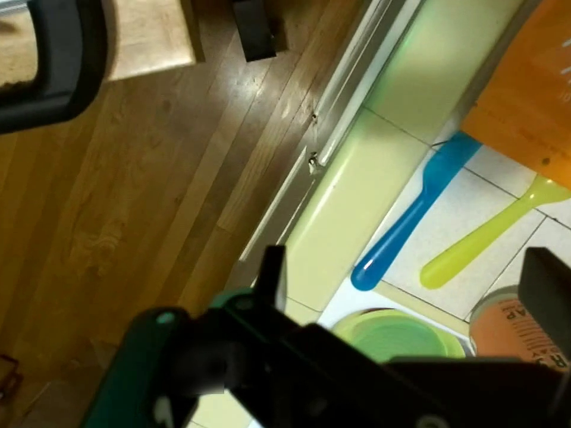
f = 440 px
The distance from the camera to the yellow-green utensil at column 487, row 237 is three hundred twenty-five millimetres.
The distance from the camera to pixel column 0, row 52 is three hundred fourteen millimetres.
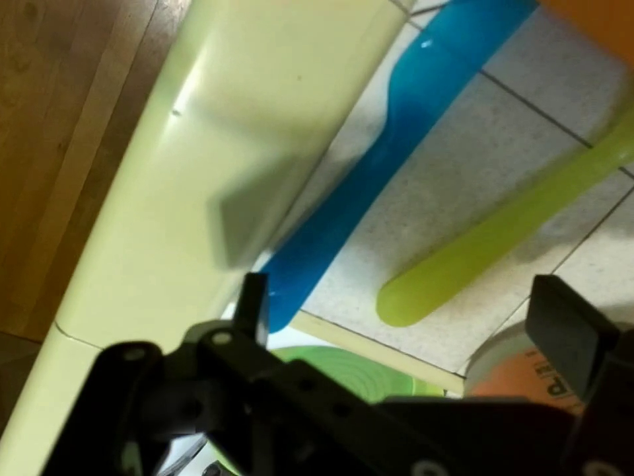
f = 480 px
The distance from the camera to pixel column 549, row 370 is one hundred eighty-five millimetres.
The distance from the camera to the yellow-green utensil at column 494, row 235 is one hundred eighty-four millimetres.
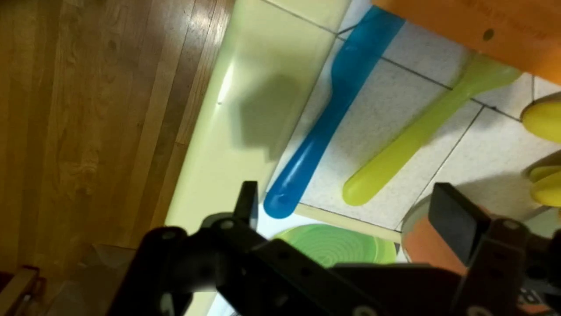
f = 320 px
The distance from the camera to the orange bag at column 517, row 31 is one hundred sixty-eight millimetres.
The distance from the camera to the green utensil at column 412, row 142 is two hundred eleven millimetres.
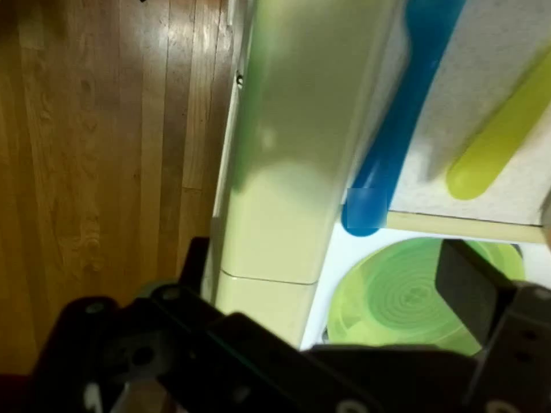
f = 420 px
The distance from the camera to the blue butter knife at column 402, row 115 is one hundred ninety-seven millimetres.
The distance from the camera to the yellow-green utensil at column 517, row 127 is two hundred eight millimetres.
